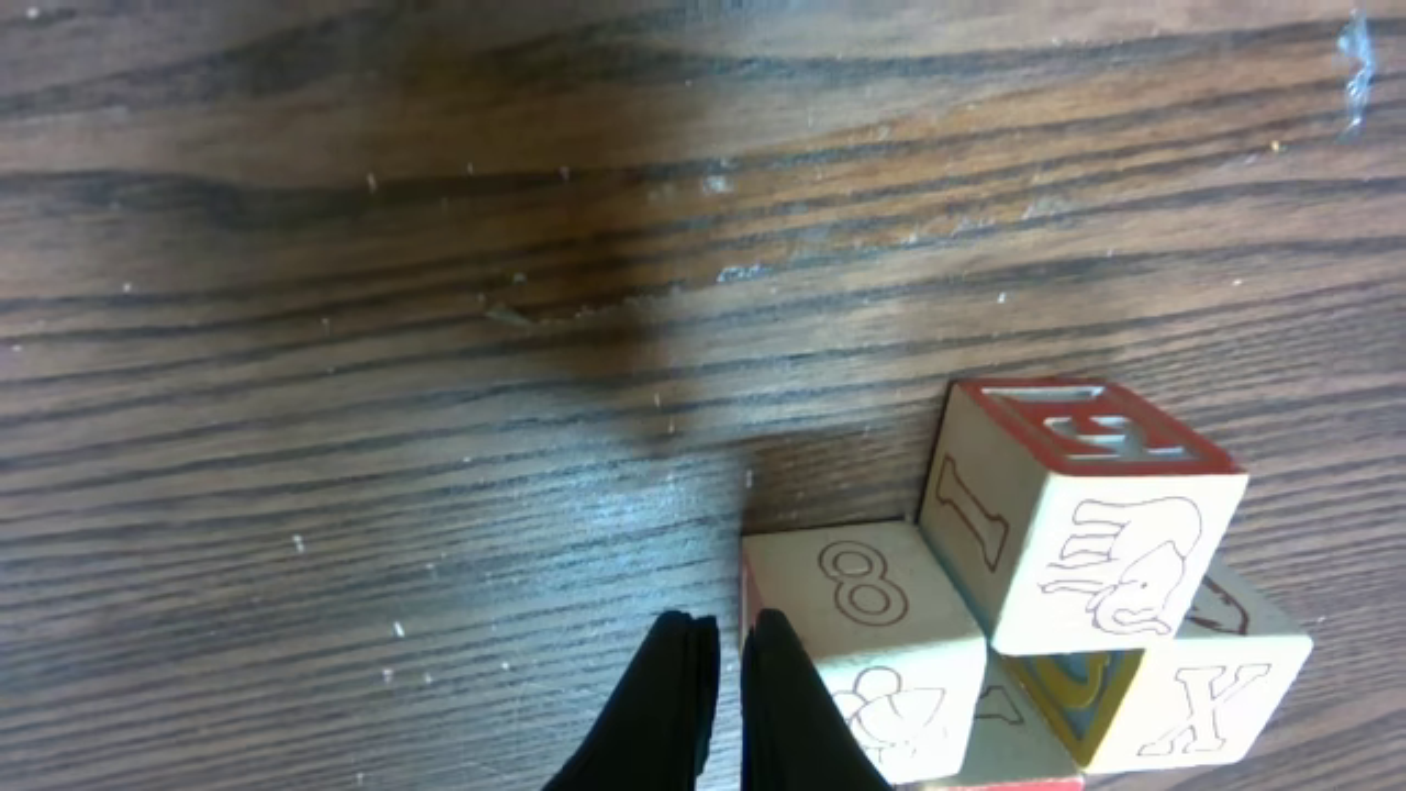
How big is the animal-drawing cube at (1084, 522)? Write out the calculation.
Actual size ≈ 4.2 cm
Edges: (1084, 381), (1084, 651)
Size in the image = 651 - 381 = 270 px
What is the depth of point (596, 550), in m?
0.120
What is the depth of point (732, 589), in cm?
12.9
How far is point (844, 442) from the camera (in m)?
0.118
